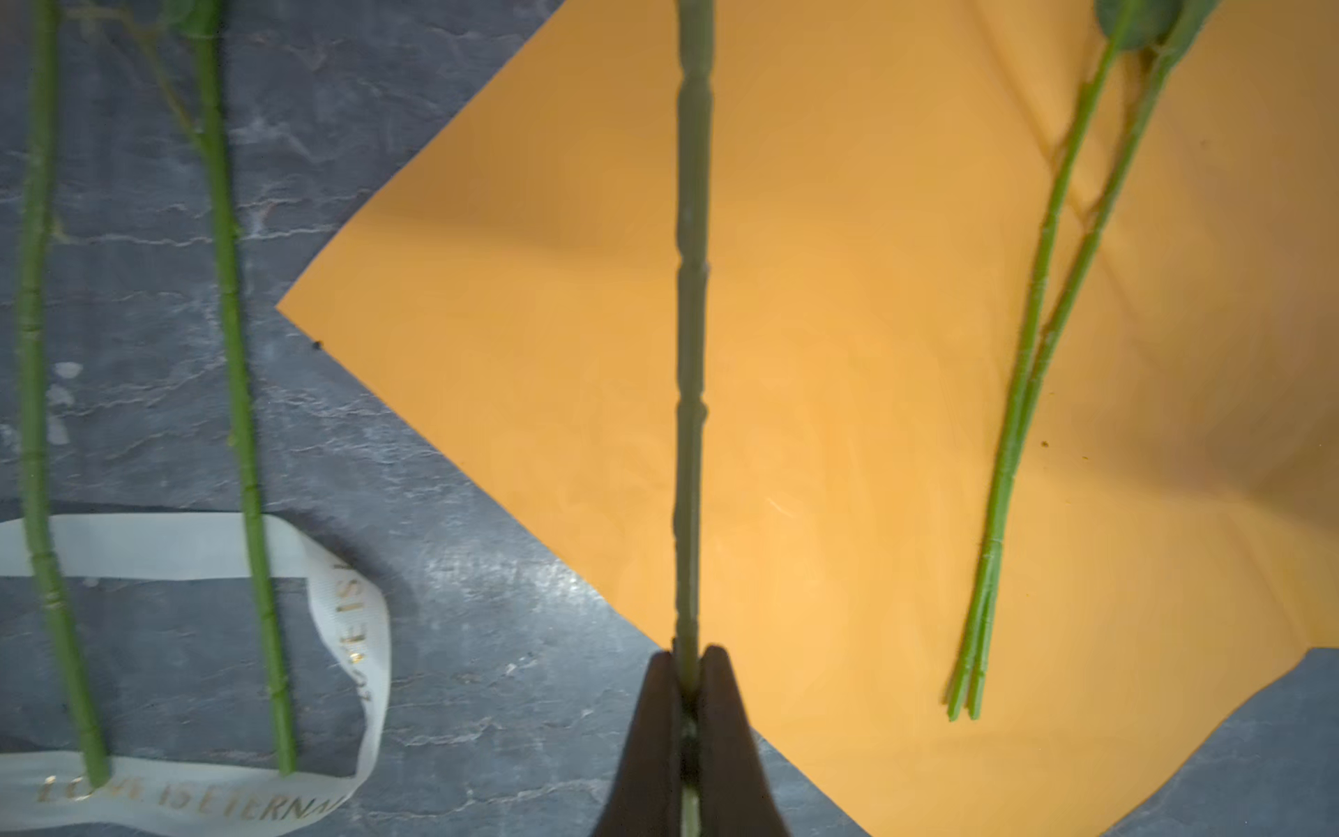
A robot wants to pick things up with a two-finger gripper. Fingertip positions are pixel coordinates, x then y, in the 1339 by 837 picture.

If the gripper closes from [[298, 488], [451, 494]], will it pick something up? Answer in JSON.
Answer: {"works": false, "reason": "misses"}

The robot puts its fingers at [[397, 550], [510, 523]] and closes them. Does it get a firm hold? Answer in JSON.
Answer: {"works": false, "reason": "misses"}

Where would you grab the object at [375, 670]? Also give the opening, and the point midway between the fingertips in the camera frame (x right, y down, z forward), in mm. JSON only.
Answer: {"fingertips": [[326, 671], [432, 653]], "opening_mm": 41, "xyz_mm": [-126, 99, 200]}

